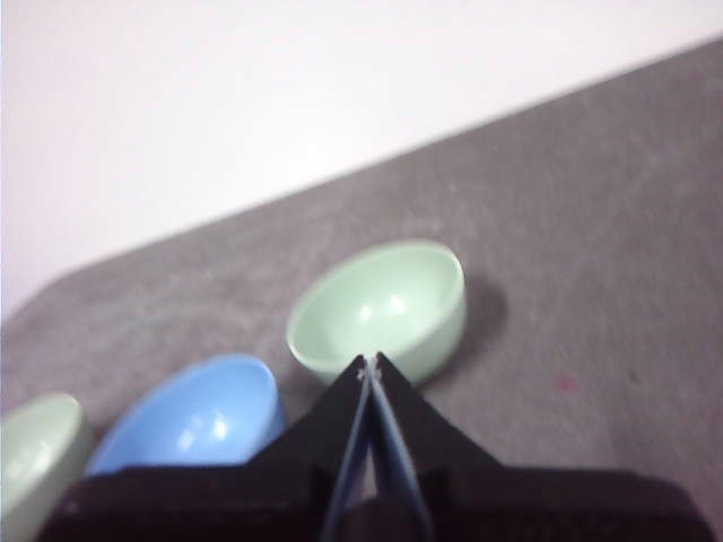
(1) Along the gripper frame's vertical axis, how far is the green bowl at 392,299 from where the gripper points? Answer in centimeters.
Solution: Shift 9.8 cm down.
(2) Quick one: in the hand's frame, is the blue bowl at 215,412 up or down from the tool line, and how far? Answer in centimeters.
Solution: Shift 17.5 cm down.
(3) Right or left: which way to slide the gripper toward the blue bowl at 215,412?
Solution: Should be left.
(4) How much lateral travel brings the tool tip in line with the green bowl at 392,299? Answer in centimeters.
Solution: Best guess: 1.8 cm right.
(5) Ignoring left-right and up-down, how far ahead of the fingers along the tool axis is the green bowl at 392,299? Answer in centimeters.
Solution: About 25.6 cm, forward only.
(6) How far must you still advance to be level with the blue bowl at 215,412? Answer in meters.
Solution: That'd be 0.215 m.
